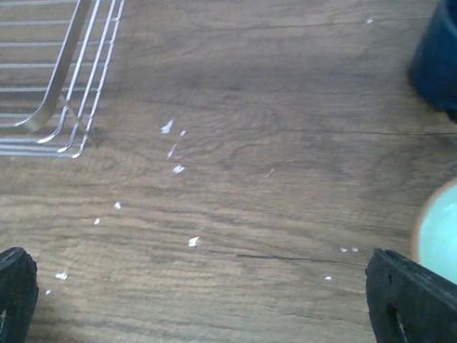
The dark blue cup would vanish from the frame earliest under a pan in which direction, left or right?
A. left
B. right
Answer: A.
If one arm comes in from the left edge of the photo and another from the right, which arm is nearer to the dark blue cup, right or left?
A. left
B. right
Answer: B.
